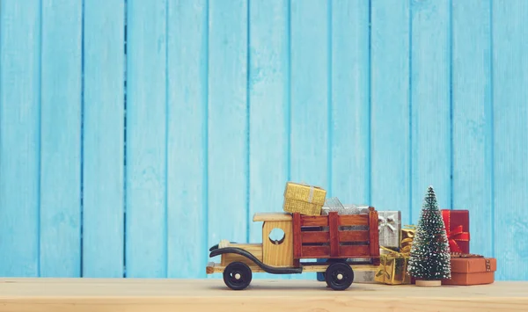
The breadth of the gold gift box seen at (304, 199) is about 4.1 centimeters.
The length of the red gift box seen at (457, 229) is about 4.8 centimeters.
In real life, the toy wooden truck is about 17.6 centimeters long.
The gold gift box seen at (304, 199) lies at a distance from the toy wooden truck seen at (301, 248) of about 5.2 centimeters.
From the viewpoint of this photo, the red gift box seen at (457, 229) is 121.8 centimeters away.
